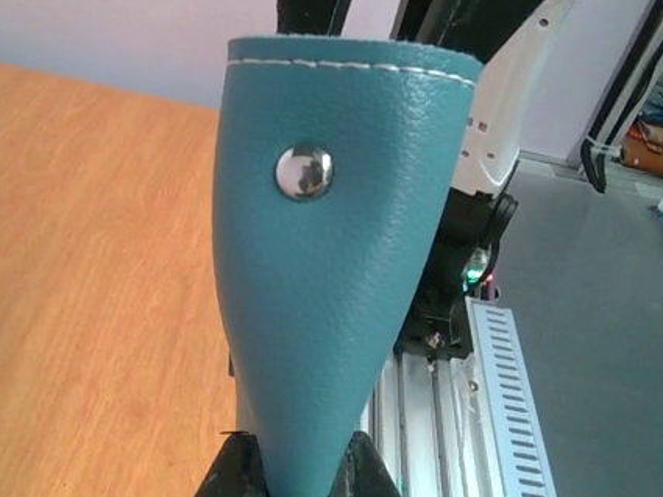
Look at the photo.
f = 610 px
Which of these is closer to the viewer: the point at column 97, row 63 or the point at column 109, row 220?
The point at column 109, row 220

Compute the depth of the point at column 490, row 112 in camera coordinates.
41.2 cm

Order the point at column 495, row 346 and the point at column 304, row 376 by distance to the camera: which is closest?
The point at column 304, row 376

From where this photo was taken, how far away is the point at column 436, row 282?
56.3 cm

